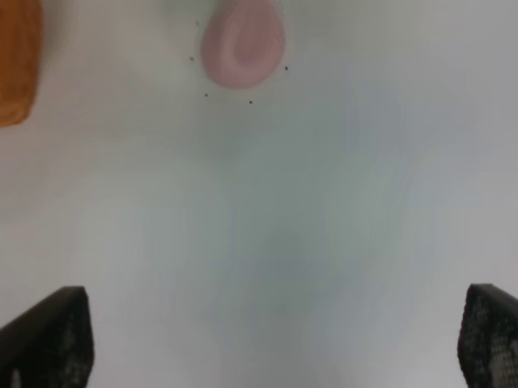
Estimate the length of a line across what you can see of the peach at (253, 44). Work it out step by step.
Physical span ≈ 6.7 cm
Edges: (201, 44), (285, 44)
Apparent span = 285 - 201 = 84 px
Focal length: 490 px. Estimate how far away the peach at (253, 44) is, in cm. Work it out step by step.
Distance from the camera = focal length × physical span / apparent span = 490 × 6.7 / 84 = 39.1 cm
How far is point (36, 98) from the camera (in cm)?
39.8
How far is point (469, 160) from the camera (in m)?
0.38
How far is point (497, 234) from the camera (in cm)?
36.7
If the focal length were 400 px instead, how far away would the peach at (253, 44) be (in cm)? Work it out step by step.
Distance from the camera = focal length × physical span / apparent span = 400 × 6.7 / 84 = 31.9 cm
